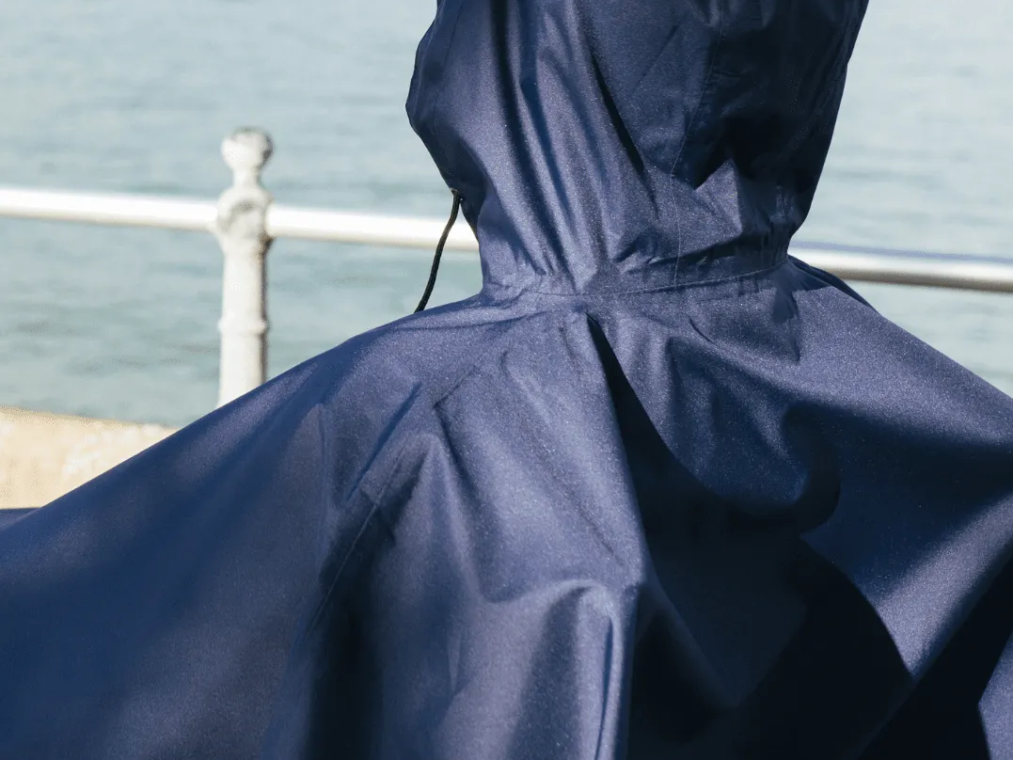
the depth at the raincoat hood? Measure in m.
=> Maybe 1.7 meters.
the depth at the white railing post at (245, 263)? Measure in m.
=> Maybe 3.5 meters.
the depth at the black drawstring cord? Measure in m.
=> Maybe 2.0 meters.
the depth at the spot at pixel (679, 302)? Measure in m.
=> Maybe 1.7 meters.
